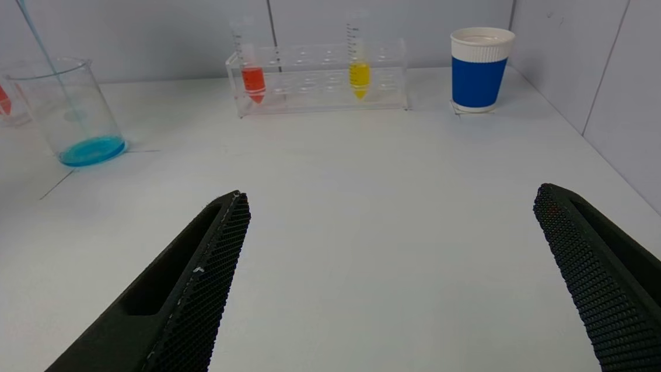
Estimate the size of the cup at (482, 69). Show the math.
Real size ≈ 10.8 cm
Endpoints: (482, 27), (482, 111)
Size in pixels = 111 - 27 = 84 px
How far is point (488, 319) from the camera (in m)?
0.251
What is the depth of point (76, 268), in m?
0.308
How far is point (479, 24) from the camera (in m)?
0.632
